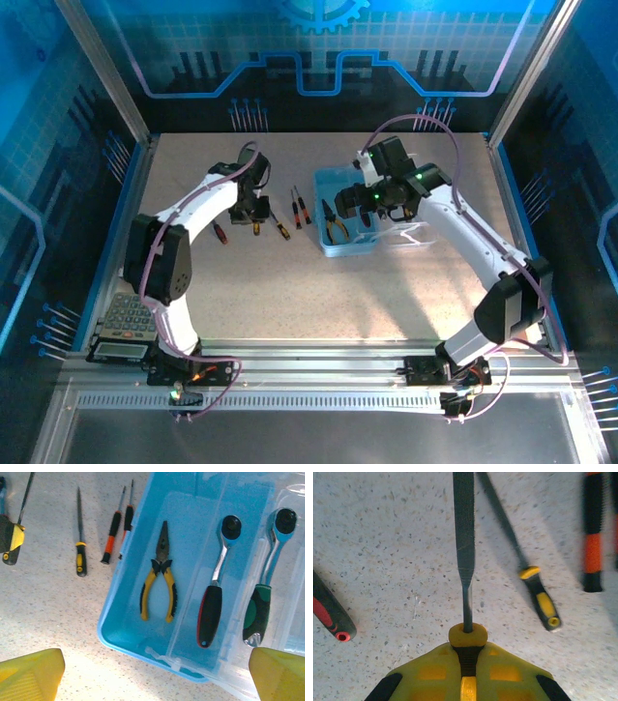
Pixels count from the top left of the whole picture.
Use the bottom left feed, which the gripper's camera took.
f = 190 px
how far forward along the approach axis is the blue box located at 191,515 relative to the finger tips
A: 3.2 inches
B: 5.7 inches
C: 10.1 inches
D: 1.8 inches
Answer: C
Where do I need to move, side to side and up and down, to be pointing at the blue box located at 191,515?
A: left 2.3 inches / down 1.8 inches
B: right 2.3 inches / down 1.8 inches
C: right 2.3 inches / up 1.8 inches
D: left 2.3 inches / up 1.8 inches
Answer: C
